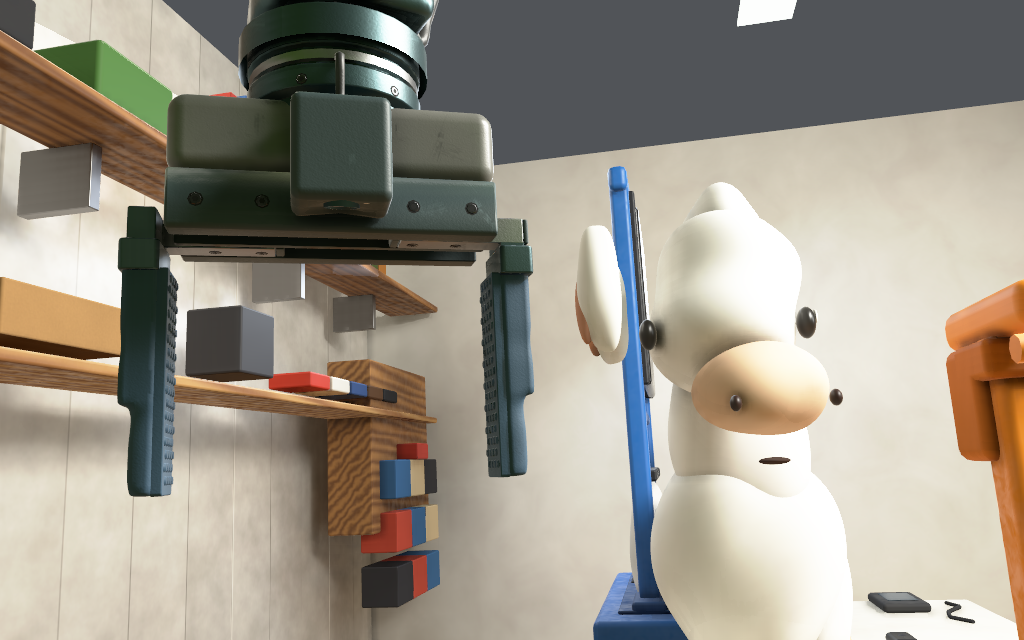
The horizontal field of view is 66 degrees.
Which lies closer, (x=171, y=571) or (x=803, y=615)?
(x=803, y=615)

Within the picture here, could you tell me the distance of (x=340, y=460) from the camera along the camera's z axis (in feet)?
11.849

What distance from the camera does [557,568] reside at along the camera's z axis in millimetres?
4236

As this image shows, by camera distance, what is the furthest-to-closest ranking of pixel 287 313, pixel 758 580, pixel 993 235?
pixel 993 235
pixel 287 313
pixel 758 580

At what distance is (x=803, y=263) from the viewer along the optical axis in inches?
167.30

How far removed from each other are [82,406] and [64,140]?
80.3cm

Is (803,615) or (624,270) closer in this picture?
(803,615)

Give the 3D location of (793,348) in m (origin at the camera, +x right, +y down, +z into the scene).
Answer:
(0.494, 0.050, 1.374)

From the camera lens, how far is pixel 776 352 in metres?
1.352

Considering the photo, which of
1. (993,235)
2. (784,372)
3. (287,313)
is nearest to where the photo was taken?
(784,372)

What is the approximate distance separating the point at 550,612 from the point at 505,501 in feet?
2.064

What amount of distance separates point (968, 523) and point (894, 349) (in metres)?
0.918

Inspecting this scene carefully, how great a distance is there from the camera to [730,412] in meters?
1.345

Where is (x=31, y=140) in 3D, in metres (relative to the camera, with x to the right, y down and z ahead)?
(-1.380, -0.516, 2.251)

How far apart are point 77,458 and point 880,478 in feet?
11.820

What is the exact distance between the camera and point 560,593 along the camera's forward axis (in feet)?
13.814

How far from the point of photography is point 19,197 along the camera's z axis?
6.825 ft

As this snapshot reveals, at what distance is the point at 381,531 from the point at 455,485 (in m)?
0.858

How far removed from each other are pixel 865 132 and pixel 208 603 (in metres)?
3.959

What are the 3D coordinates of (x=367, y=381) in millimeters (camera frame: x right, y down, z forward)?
(-673, 287, 3651)

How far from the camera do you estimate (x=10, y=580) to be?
2056 millimetres

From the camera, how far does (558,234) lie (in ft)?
14.933

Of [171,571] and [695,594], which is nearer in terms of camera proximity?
[695,594]
